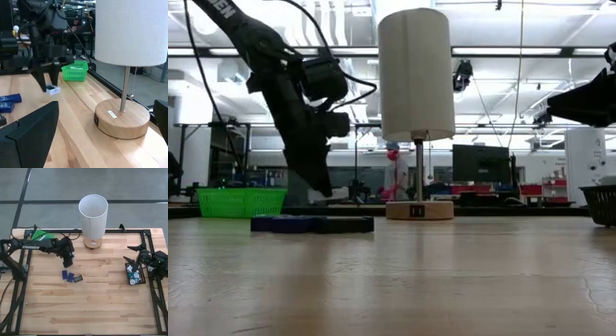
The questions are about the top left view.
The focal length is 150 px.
remaining fingertip advance to the lamp at (124, 55) (cm): 17.5
left-right and up-down from the gripper's centerline to the lamp at (124, 55) (cm; positive means right and up): [4.2, 0.8]
